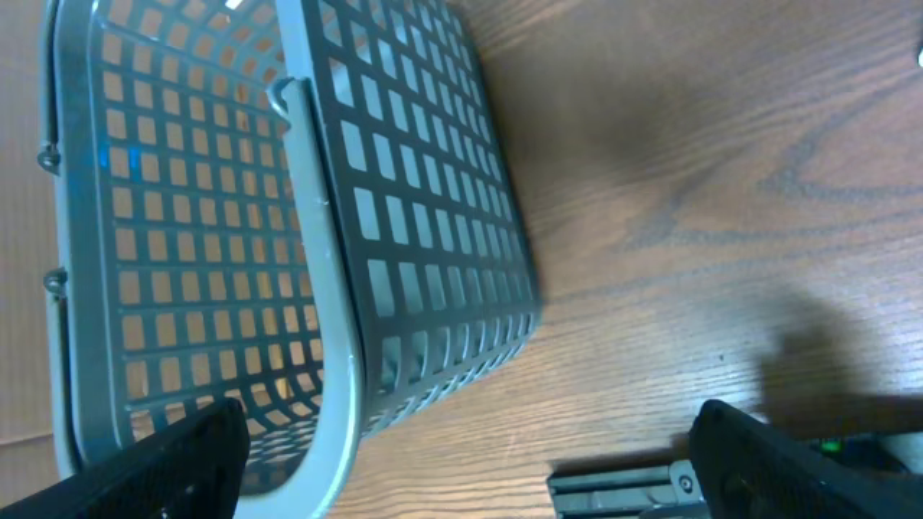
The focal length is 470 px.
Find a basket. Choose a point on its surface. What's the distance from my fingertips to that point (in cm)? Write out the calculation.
Where the fingertips would meet: pixel (460, 425), depth: about 9.5 cm
Basket: pixel (296, 274), depth: about 43.1 cm
Forward = object depth - fingertip depth = 43.1 - 9.5 = 33.6 cm
Right of the fingertips: about -15.4 cm
Down from the fingertips: about -2.0 cm
Straight-line distance = sqrt(forward^2 + right^2 + down^2) = sqrt(33.6^2 + (-15.4)^2 + (-2.0)^2) = 37.0 cm
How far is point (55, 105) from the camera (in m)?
0.286
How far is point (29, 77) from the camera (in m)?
0.493
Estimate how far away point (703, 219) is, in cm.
35.0
